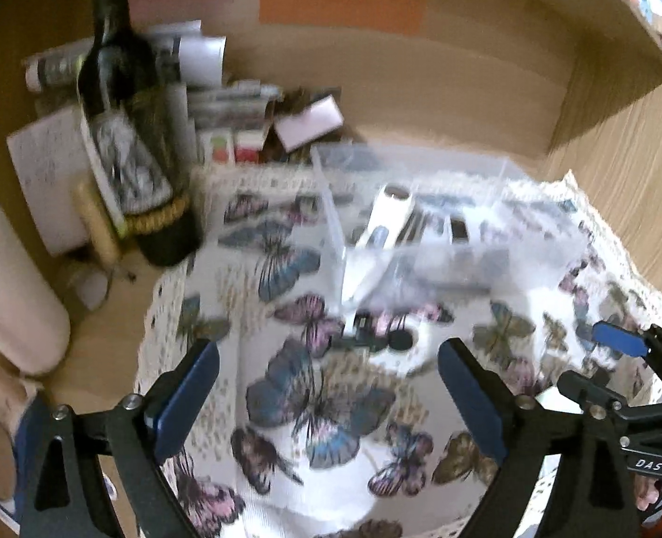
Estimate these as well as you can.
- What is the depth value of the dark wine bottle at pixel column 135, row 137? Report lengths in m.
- 0.156 meters
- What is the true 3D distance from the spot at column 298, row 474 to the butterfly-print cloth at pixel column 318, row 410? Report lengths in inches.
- 1.8 inches
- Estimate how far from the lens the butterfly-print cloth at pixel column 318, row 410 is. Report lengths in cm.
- 17.0 centimeters
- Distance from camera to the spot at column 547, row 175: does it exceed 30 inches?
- Nope
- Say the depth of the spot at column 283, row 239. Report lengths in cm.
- 26.9 centimeters
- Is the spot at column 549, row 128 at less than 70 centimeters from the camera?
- Yep
